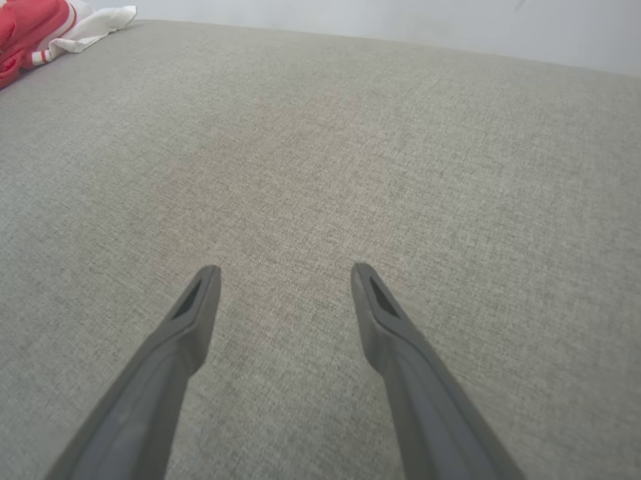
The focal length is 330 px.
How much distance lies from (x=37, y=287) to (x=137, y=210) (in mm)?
59

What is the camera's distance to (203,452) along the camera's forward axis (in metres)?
0.095

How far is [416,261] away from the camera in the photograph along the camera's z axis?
130 mm

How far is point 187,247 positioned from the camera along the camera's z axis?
5.66 inches

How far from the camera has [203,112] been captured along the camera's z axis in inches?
8.45

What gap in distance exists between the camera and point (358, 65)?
0.250 meters

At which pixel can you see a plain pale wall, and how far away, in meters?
[403, 26], 0.438 meters

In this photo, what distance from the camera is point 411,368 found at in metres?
0.072

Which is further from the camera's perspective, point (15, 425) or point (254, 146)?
point (254, 146)

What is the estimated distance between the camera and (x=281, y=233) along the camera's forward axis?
0.472 ft

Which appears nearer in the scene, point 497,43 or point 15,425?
point 15,425

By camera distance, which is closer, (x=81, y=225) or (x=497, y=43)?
(x=81, y=225)

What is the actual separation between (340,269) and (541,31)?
0.414 m

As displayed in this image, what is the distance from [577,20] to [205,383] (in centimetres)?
48.0

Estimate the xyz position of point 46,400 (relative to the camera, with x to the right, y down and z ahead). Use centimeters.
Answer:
(-10.5, 6.1, 11.0)

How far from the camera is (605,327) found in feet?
0.359

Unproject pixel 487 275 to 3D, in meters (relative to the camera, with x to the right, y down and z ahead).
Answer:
(0.062, 0.013, 0.124)

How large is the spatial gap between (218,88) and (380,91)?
11.4 centimetres
